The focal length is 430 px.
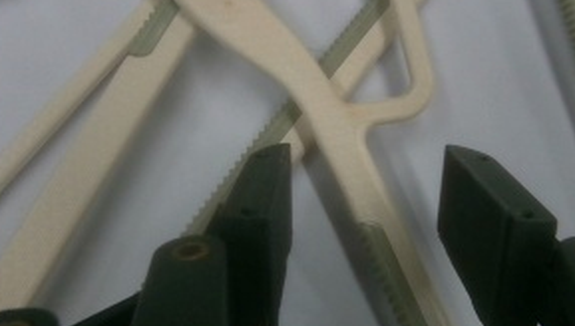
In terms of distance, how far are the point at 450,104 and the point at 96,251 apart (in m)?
0.103

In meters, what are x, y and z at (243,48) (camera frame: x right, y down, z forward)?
(-0.010, -0.027, 0.103)

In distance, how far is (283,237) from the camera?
82 mm

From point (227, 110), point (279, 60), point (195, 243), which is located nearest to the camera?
point (195, 243)

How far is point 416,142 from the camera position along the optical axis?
0.119 m

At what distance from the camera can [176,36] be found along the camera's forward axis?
0.396 feet

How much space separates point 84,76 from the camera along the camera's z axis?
123 mm

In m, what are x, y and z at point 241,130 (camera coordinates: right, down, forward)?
(-0.012, -0.009, 0.120)

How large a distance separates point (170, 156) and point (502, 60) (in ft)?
0.328

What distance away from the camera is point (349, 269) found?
0.113 metres

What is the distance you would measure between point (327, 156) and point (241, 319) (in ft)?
0.152

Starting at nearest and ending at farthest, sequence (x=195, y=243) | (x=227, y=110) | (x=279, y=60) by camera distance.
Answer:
(x=195, y=243) < (x=279, y=60) < (x=227, y=110)

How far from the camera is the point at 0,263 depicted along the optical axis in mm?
109

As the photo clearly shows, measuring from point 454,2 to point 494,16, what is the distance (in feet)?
0.043

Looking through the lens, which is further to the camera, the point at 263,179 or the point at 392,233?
the point at 392,233

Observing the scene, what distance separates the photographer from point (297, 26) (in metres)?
0.126

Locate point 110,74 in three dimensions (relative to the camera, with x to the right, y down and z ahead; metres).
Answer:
(-0.049, -0.025, 0.124)

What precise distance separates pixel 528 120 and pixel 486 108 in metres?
0.013

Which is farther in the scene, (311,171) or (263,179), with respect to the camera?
(311,171)

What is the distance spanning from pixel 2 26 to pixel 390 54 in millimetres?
109

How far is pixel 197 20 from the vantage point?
115 millimetres

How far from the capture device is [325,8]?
12.7 cm

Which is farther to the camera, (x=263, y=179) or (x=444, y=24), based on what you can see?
(x=444, y=24)
